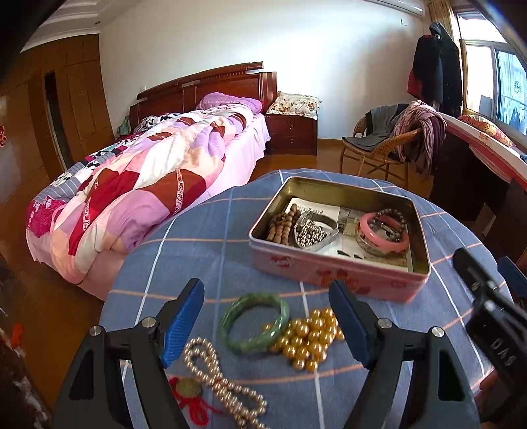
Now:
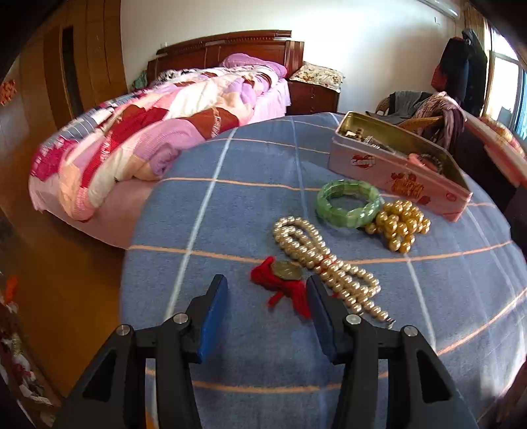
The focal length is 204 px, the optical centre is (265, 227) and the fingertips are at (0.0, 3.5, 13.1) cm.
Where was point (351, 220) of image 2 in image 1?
[245, 349]
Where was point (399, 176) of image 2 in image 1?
[326, 272]
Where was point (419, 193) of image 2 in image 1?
[354, 285]
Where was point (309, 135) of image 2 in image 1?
[245, 217]
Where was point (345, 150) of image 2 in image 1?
[261, 252]
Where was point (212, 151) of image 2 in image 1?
[147, 257]
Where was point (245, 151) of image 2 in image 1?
[174, 256]
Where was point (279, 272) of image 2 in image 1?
[181, 390]
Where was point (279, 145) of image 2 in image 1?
[208, 241]
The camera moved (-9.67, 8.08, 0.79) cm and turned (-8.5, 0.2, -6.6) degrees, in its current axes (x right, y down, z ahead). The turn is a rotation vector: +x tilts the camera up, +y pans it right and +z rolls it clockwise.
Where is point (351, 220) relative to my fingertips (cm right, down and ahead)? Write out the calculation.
In image 1: (245, 349)
Lens distortion: too large to triangulate
Estimated depth ≈ 15.1 cm
Right of the camera ≈ 6.8 cm
Down from the camera ≈ -0.6 cm
From the fingertips = (right, down, depth) − fingertips = (6.8, -0.6, 15.1) − (0.0, 3.5, 13.1) = (6.8, -4.1, 2.0) cm
Would the fingertips close on that exact spot? no
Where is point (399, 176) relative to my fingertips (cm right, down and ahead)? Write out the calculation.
In image 1: (326, 272)
Lens distortion: too large to triangulate
Estimated depth ≈ 18.9 cm
Right of the camera ≈ 15.2 cm
Down from the camera ≈ -5.9 cm
From the fingertips = (right, down, depth) − fingertips = (15.2, -5.9, 18.9) − (0.0, 3.5, 13.1) = (15.2, -9.4, 5.8) cm
Would the fingertips close on that exact spot? no
